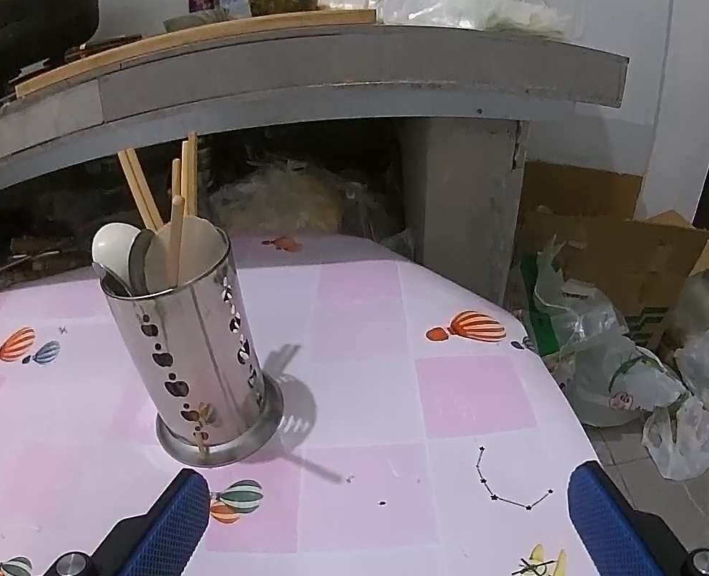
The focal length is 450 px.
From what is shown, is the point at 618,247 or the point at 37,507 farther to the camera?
the point at 618,247

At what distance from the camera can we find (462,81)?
0.433 meters

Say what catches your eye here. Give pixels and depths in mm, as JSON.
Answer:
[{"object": "lone utensil holder", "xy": [196, 348], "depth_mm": 283}]

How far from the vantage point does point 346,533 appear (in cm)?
27.4

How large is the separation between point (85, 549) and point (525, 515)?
0.341 meters

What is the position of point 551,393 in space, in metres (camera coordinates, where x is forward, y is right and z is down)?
(0.375, 0.183, 0.095)

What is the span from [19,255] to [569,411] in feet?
3.146

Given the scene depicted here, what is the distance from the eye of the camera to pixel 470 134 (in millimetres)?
519

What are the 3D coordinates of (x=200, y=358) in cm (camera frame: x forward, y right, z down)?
(28.7, -10.6, 4.5)

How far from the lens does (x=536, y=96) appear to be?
17.38 inches

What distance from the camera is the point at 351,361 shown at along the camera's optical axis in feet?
1.394

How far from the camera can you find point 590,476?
0.298 feet

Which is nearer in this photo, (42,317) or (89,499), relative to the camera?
(89,499)

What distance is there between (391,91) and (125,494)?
0.461 metres

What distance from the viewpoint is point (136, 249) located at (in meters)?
0.270

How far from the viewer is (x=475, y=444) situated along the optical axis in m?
0.332

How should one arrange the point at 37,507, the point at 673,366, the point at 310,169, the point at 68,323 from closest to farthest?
the point at 37,507 → the point at 68,323 → the point at 310,169 → the point at 673,366

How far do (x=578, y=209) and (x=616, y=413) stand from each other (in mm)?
565
